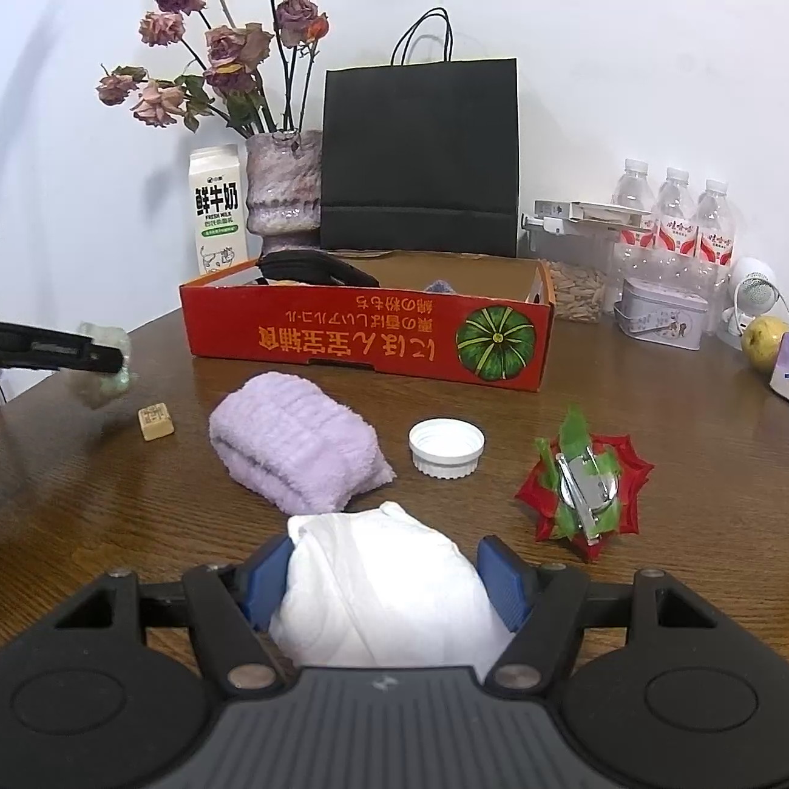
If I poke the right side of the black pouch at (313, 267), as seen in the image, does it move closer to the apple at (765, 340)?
No.

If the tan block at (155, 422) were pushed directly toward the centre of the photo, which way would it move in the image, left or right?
Right.

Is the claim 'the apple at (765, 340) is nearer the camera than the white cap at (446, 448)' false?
Yes.

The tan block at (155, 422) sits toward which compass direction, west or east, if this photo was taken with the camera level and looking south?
East.

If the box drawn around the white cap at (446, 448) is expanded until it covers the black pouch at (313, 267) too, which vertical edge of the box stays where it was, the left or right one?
Right.

